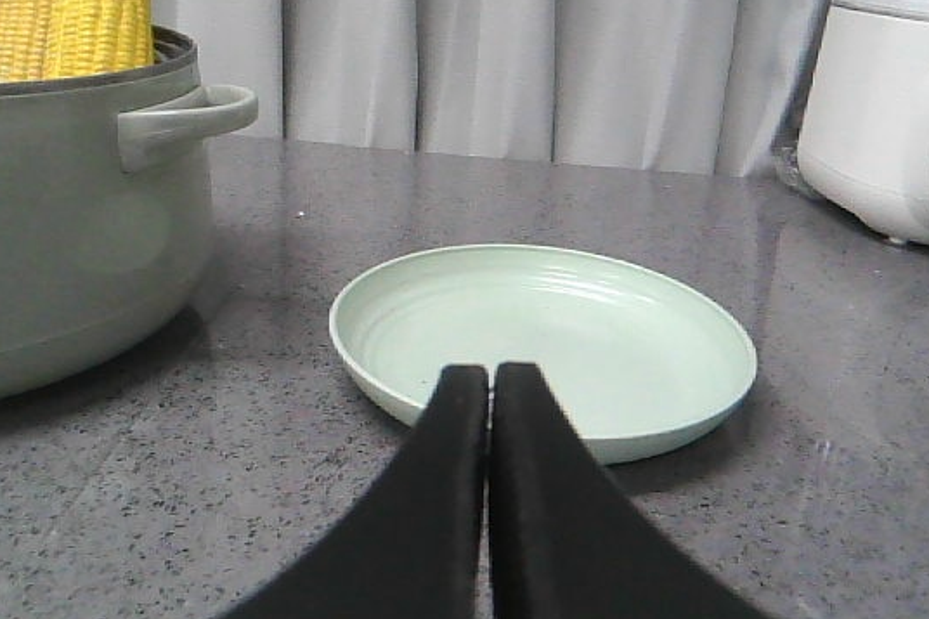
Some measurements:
> Which direction, left or right, aligns the end effector with the pot seen at (x=75, y=196)?
left
> Which direction, left or right, aligns the end effector with the green plate seen at (x=645, y=361)?
right
> How far must I push the gripper forward so the fingertips line up with the pot seen at (x=75, y=196)? Round it. Don't use digits.
twenty-one centimetres
